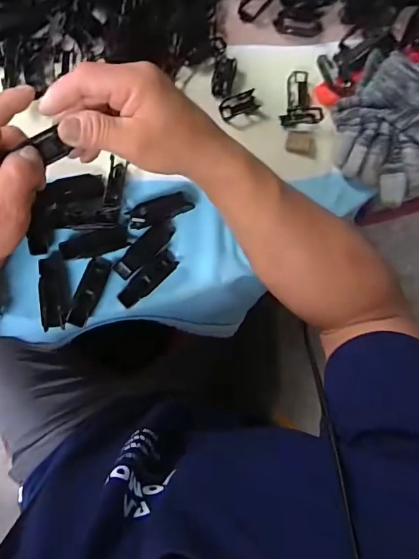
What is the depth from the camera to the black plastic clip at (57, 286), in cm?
39.2
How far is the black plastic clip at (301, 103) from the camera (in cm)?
42.2
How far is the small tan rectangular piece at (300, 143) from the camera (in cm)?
42.4
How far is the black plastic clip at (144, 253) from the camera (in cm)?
40.6
